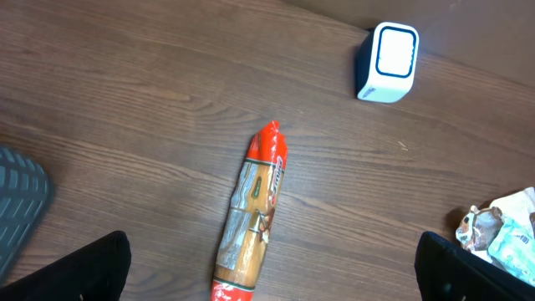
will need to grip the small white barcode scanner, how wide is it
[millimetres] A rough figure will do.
104
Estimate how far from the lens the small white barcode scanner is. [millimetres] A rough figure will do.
476
